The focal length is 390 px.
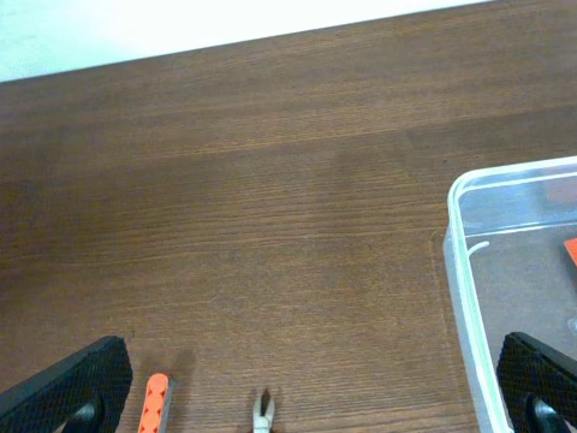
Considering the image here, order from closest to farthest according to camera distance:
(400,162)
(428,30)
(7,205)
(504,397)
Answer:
(504,397), (400,162), (428,30), (7,205)

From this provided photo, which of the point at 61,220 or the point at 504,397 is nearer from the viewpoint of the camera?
the point at 504,397

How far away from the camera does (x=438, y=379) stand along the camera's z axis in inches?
11.14

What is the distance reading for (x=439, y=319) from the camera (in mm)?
299

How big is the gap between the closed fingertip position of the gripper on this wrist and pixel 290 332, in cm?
23.3

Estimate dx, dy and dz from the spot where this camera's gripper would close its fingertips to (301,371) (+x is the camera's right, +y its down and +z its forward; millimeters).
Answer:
(4, 88, 213)

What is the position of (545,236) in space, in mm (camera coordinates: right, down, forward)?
(209, 16, 301)

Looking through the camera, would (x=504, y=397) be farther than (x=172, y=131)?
No

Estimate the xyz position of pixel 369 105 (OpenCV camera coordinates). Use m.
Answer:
(0.082, -0.112, 0.388)

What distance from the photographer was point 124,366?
0.10 metres

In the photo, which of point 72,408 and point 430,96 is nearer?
point 72,408

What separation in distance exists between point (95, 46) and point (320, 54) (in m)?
0.26

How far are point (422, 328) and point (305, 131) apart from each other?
0.706ft

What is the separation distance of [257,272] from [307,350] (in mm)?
80

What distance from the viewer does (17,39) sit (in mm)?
459

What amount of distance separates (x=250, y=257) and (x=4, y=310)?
24.3 cm

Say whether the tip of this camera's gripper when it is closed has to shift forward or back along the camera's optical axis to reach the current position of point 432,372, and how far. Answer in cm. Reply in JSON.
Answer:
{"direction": "forward", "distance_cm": 19.1}

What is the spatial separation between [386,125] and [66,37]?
0.37 meters

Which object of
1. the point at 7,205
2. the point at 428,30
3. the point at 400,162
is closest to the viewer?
the point at 400,162

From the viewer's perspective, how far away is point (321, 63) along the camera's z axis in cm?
42.2

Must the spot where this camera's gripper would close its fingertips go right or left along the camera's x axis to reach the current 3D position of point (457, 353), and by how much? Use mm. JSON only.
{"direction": "right", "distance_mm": 122}

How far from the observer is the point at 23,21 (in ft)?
1.44

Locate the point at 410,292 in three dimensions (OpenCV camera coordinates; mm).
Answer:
(100, 62, 311)

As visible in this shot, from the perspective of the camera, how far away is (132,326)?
0.35 metres

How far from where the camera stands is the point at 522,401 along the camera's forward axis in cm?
8.2

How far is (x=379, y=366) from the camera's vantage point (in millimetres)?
296

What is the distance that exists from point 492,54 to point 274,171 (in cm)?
25.1
